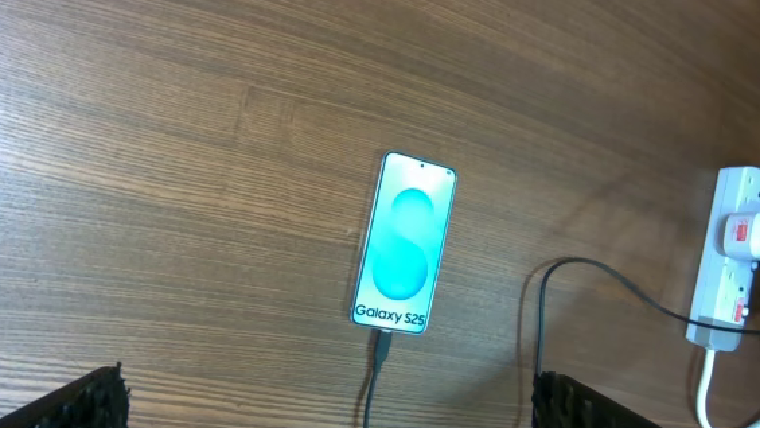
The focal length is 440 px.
Q1. Need depth of the phone at (x=413, y=198) from the camera.
[A] 62 cm [B] 22 cm [C] 37 cm
A1. [C] 37 cm

Q2. From the image, estimate how long the phone at (x=413, y=198) really is.
[A] 4 cm [B] 28 cm [C] 8 cm [D] 15 cm
A2. [D] 15 cm

